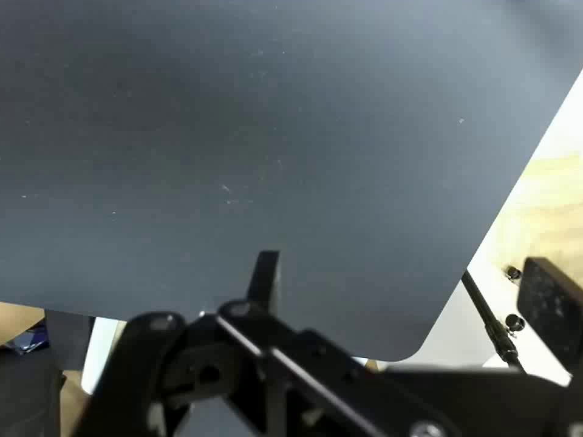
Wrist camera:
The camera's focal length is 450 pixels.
Query: Please report the distance between the lens and the matte black table seen at (x=292, y=152). Report lengths in cm. A rough figure will do.
Result: 60
Query: Using depth, how far is the surface at (x=95, y=264) from the matte black table seen at (x=292, y=152) (cm)? A rough figure will do.
Result: 36
Query: From the camera, how far is the surface at (x=88, y=354) (cm)? A rough figure will do.
Result: 96
Query: camera to the surface at (x=23, y=280) distance pls
Report lengths in cm. A rough figure will do.
Result: 72
